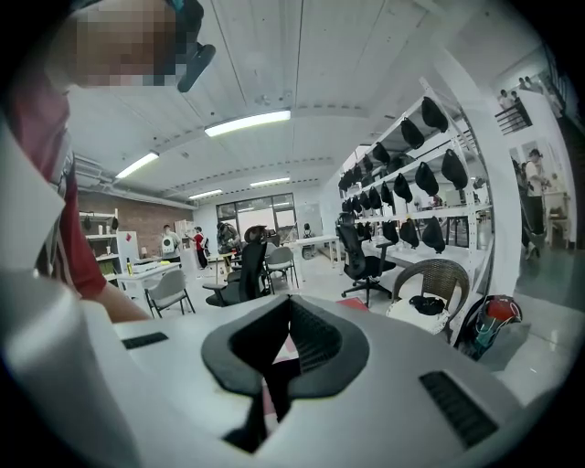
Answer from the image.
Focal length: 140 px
When you look at this photo, can you tell me which of the two, the spot at pixel (257, 293) or the spot at pixel (334, 296), is positioned farther away from the camera that took it?
Answer:
spot at pixel (334, 296)
When you look at this photo, can you tell me which of the two, the spot at pixel (295, 221) or the spot at pixel (228, 107), is positioned farther away from the camera that took it?
Answer:
spot at pixel (295, 221)
When you look at this photo, can you tell me which of the two, the spot at pixel (415, 256) or the spot at pixel (345, 275), is positioned farther away from the camera that took it?
Answer:
spot at pixel (345, 275)
i need the depth for the spot at pixel (295, 211)
In meters, please.
Answer:
4.39
How far is the spot at pixel (345, 275) from the spot at pixel (295, 221) in meters?
Answer:
2.44
Please estimate how far the spot at pixel (334, 296) lies from the spot at pixel (228, 107). In meters, please.
Answer:
3.07
Let me check the distance from the spot at pixel (415, 256) to the spot at pixel (257, 293). In meters, please.
Answer:
1.55
